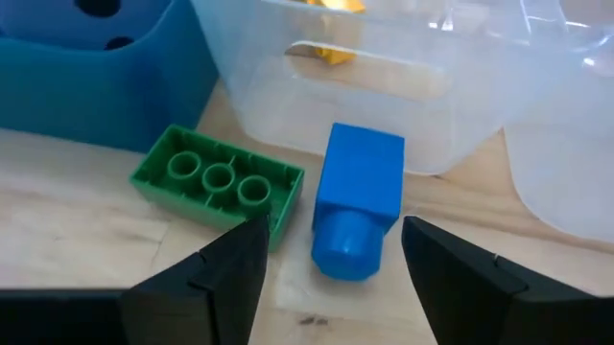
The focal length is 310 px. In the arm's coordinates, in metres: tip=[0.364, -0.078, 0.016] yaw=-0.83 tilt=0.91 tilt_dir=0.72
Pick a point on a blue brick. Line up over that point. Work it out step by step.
Blue brick: at (355, 206)
Going straight down, the gripper lands at: (336, 227)
Error right in the picture ≈ 0.007 m
Error up in the picture ≈ 0.008 m
Picture right, in the arm's axes = (cos(yaw), sin(yaw)) = (cos(-0.83), sin(-0.83)) = (0.675, -0.738)
Picture up, in the arm's axes = (-sin(yaw), cos(yaw)) = (0.738, 0.675)
Move = error right × picture right + error up × picture up = 0.007 × (0.675, -0.738) + 0.008 × (0.738, 0.675) = (0.011, 0.000) m
Target = tip + move = (0.364, -0.078) + (0.011, 0.000) = (0.375, -0.078) m
Length of the move = √(0.011² + 0.000²) = 0.011 m
Already lined up (within 0.02 m)? 0.011 < 0.02, so yes
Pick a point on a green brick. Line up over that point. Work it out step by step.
Green brick: at (218, 183)
Going straight down, the gripper lands at: (336, 227)
Error right in the picture ≈ -0.049 m
Error up in the picture ≈ 0.025 m
Picture right, in the arm's axes = (cos(yaw), sin(yaw)) = (cos(-0.83), sin(-0.83)) = (0.675, -0.738)
Picture up, in the arm's axes = (-sin(yaw), cos(yaw)) = (0.738, 0.675)
Move = error right × picture right + error up × picture up = -0.049 × (0.675, -0.738) + 0.025 × (0.738, 0.675) = (-0.015, 0.053) m
Target = tip + move = (0.364, -0.078) + (-0.015, 0.053) = (0.349, -0.025) m
Length of the move = √((-0.015)² + 0.053²) = 0.055 m
Already lined up (within 0.02 m)? 0.055 ≥ 0.02, so no
